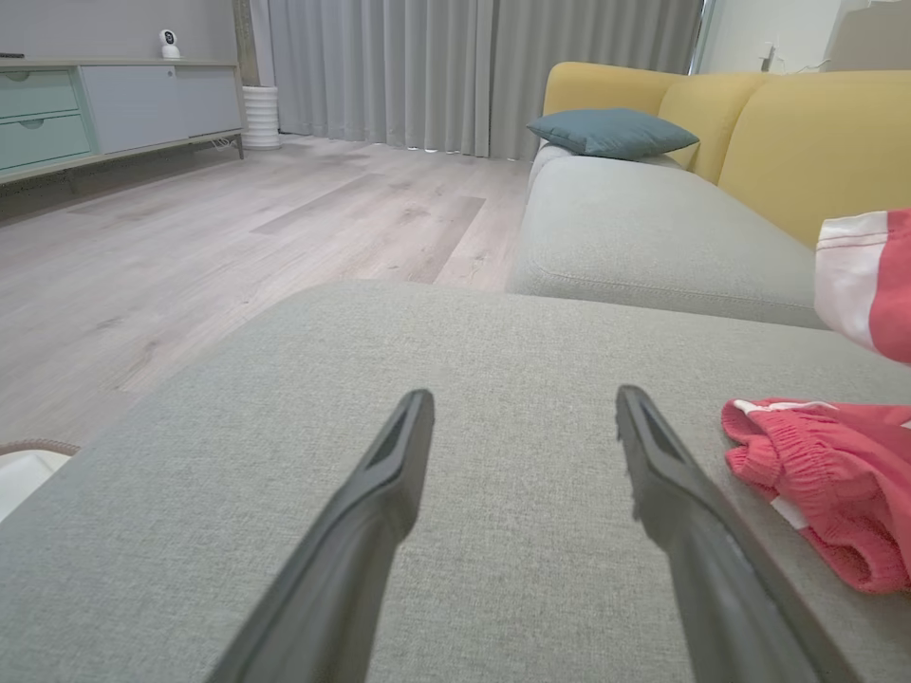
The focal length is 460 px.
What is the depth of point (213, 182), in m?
2.190
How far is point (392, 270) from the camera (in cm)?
146.2
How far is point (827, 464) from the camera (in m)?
0.221
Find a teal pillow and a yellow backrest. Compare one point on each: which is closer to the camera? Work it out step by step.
Teal pillow: pixel (617, 134), depth ≈ 161.0 cm
Yellow backrest: pixel (861, 140), depth ≈ 84.0 cm
Compare the depths: 84.0 < 161.0
Answer: yellow backrest
